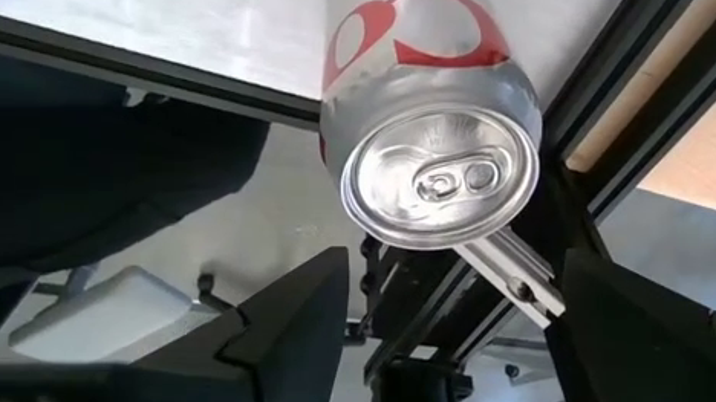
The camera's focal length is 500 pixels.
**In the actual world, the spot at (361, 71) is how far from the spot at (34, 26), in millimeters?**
174

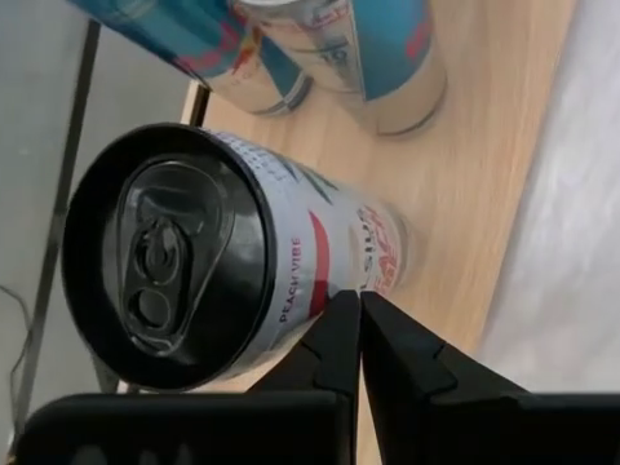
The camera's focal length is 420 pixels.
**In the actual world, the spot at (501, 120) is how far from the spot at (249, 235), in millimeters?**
171

